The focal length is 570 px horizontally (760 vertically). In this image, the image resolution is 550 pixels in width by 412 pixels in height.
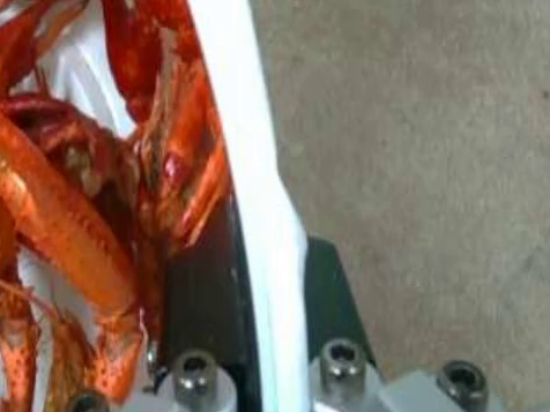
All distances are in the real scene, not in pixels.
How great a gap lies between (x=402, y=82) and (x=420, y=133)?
0.049 m

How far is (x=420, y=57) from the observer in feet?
2.226

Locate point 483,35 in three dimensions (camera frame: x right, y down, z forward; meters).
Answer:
(0.231, -0.144, 0.665)

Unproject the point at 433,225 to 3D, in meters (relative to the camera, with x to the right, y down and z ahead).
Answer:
(0.185, 0.017, 0.699)

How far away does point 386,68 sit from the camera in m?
0.686

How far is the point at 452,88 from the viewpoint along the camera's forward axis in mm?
676

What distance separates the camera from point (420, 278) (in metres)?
0.717

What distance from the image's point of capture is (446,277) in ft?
2.321

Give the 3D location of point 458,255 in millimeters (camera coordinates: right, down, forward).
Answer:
(212, 43, 698)

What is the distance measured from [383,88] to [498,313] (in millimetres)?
239

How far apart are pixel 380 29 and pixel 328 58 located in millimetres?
64

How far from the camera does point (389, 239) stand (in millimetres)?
715

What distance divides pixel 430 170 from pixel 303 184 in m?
0.150

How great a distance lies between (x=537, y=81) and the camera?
0.661m

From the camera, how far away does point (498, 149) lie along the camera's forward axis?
67.5 centimetres

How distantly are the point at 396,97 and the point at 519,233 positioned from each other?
0.585 feet

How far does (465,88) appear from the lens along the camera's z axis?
67.4 cm
